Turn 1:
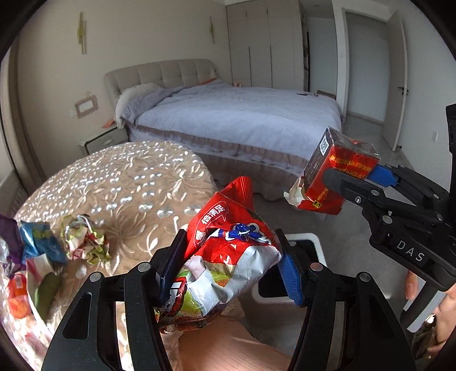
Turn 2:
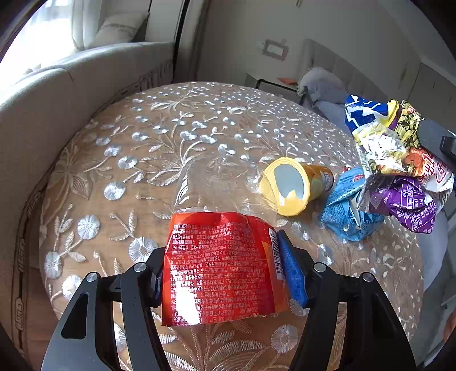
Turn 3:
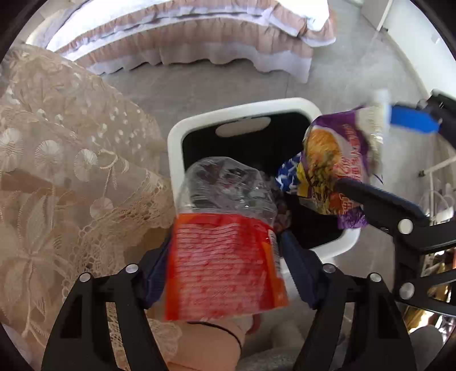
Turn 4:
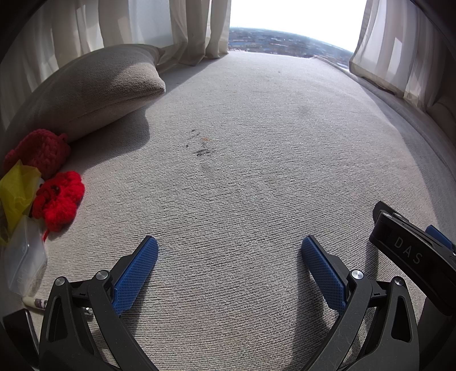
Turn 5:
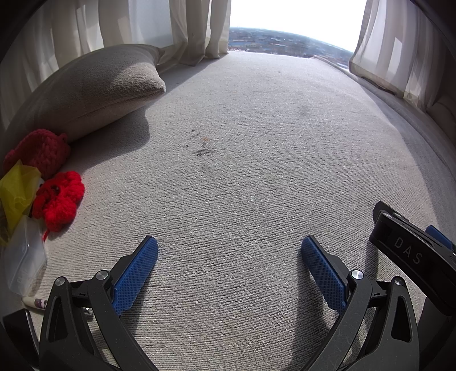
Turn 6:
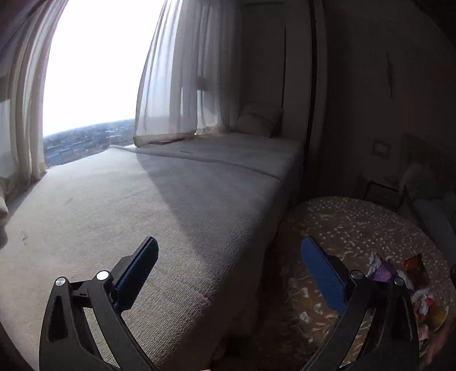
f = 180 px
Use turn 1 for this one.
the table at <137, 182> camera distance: 31.7 centimeters
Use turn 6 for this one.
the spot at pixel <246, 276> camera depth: 25.3 centimeters
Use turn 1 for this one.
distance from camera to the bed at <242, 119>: 84.4 centimeters
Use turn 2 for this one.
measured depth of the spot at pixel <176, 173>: 17.9 centimeters
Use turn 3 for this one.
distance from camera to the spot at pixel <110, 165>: 12.0 centimeters
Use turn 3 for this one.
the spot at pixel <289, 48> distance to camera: 39.5 centimeters
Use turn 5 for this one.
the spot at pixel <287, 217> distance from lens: 13.4 centimeters
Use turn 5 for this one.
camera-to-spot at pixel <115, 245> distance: 11.4 centimeters
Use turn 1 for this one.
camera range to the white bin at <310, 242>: 46.7 centimeters
